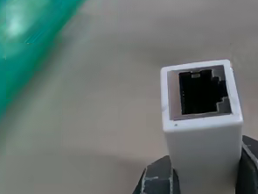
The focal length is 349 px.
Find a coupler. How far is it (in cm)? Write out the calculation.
Position in the image: (199, 125)
Endpoints: (165, 136), (242, 127)
Apparent size = sqrt((242 - 165)**2 + (136 - 127)**2) = 78 px
Physical size ~ 1.7 cm
Depth = focal length * physical size / apparent size = 349 * 1.7 / 78 = 7.6 cm
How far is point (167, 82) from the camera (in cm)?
8.8
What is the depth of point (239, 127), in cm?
7.8
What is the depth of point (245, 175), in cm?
8.3
